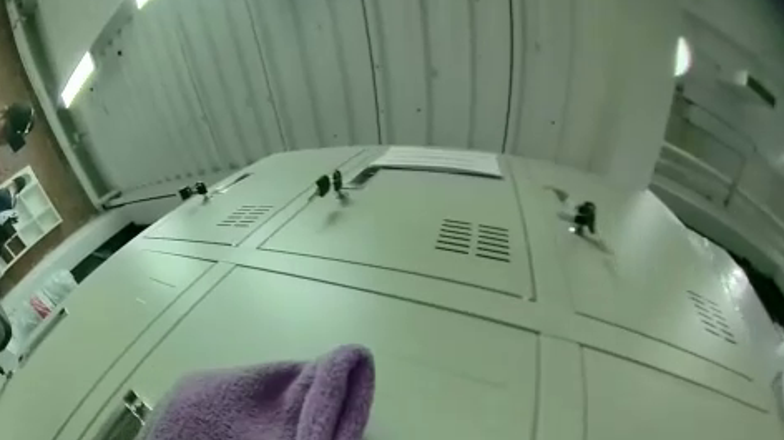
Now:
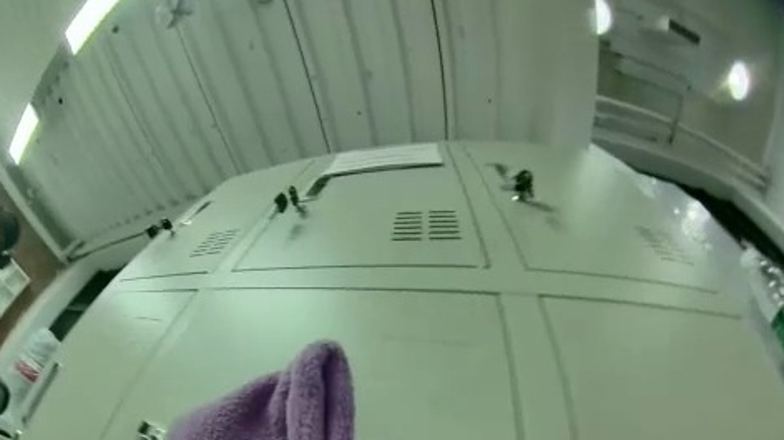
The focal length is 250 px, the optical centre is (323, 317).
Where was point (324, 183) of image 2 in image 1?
[372, 173]
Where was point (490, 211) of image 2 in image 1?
[545, 239]
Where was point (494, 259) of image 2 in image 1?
[540, 293]
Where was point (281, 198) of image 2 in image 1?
[323, 181]
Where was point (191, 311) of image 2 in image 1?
[207, 282]
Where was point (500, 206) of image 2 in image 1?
[555, 236]
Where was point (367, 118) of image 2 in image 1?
[426, 117]
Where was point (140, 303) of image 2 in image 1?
[157, 263]
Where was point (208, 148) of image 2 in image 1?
[259, 120]
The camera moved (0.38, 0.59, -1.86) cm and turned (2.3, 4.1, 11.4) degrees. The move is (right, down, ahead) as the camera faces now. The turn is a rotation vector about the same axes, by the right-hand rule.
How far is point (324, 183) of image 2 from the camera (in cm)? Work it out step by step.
In image 1: (372, 173)
Lens distortion: too large to triangulate
Estimated depth: about 40.3 cm
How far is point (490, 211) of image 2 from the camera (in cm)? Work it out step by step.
In image 1: (545, 239)
Lens distortion: too large to triangulate
Estimated depth: about 23.4 cm
